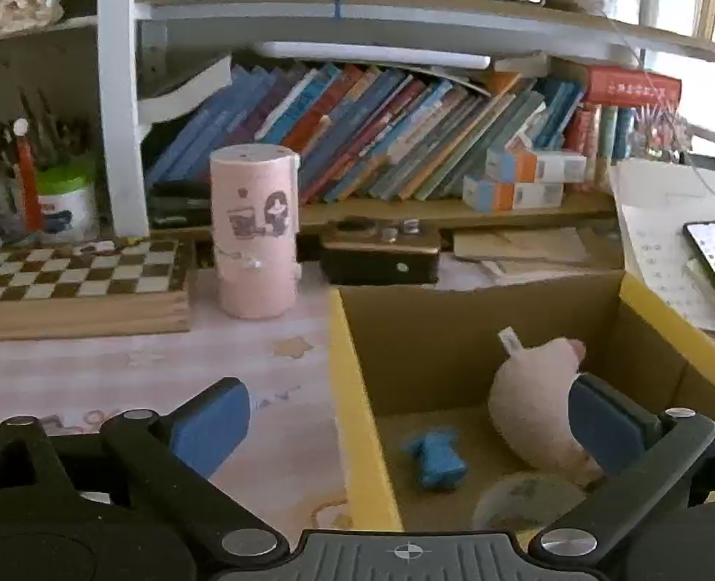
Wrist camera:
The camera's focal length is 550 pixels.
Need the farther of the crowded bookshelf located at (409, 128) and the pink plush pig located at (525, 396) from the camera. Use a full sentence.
Measured from the camera, the farther of the crowded bookshelf located at (409, 128) and the pink plush pig located at (525, 396) is the crowded bookshelf.

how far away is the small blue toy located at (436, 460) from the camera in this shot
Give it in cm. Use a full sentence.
The range from the camera to the small blue toy located at (436, 460) is 34 cm.

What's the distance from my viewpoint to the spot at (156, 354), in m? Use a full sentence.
From the viewpoint of this photo, the spot at (156, 354) is 0.48 m away.

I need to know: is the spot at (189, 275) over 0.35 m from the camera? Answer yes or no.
Yes

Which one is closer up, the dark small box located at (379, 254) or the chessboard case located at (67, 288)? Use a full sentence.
Of the dark small box located at (379, 254) and the chessboard case located at (67, 288), the one in front from the camera's view is the chessboard case.

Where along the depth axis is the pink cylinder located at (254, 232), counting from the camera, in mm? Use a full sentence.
In this image, the depth of the pink cylinder located at (254, 232) is roughly 502 mm.

